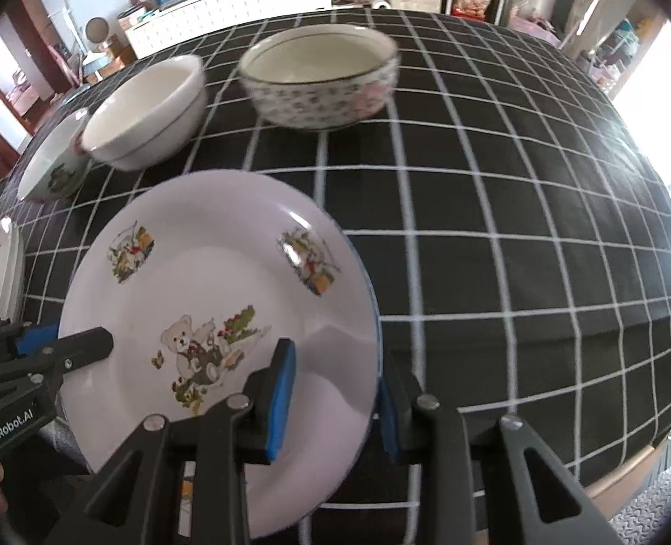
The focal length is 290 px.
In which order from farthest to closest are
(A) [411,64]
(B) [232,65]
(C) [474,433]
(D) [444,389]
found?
(B) [232,65] → (A) [411,64] → (D) [444,389] → (C) [474,433]

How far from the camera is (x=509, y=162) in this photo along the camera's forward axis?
17.0cm

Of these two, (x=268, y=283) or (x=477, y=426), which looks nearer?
(x=477, y=426)

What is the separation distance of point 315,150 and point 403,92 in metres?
0.101

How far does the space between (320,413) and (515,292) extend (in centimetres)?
12.0

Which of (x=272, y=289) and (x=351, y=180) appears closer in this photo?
(x=272, y=289)

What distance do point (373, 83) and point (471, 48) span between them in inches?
10.07

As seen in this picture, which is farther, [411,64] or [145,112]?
[411,64]

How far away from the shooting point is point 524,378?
0.391 feet

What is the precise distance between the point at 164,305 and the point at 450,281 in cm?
15.5

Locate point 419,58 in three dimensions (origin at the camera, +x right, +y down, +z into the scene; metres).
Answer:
(0.089, -0.225, 0.228)

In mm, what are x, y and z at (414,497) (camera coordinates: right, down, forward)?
(38, 106, 100)

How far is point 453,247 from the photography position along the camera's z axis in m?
0.149

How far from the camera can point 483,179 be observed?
16.5 cm

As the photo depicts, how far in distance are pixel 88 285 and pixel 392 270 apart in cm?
17.8

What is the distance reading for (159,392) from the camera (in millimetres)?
119

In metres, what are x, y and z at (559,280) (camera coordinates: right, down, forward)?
(0.139, 0.005, 0.136)

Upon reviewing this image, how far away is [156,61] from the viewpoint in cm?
30.2

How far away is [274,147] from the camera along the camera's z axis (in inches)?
7.34

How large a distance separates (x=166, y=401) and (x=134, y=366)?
29 mm

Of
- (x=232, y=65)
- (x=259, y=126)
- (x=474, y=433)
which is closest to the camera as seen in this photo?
(x=474, y=433)

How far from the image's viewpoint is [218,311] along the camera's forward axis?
13.3 cm

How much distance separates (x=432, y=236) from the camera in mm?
152
